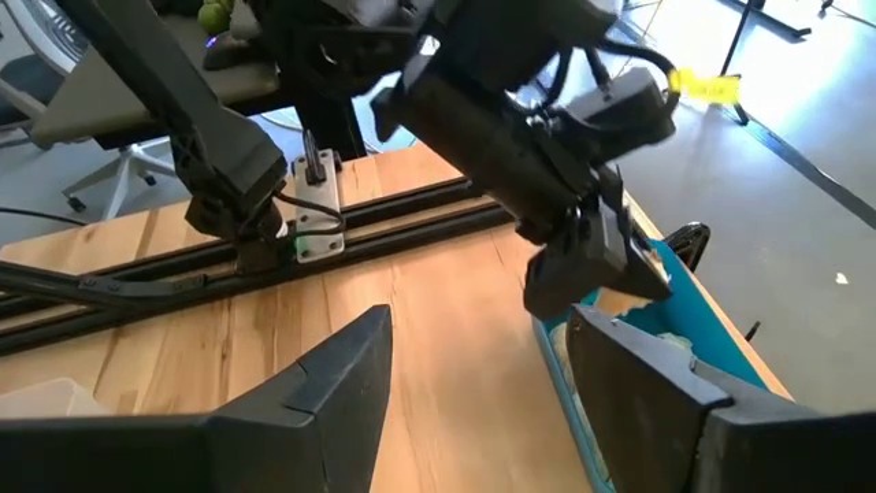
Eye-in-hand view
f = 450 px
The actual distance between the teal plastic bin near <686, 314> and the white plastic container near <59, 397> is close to 51 centimeters.
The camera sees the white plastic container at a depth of 35 centimeters.
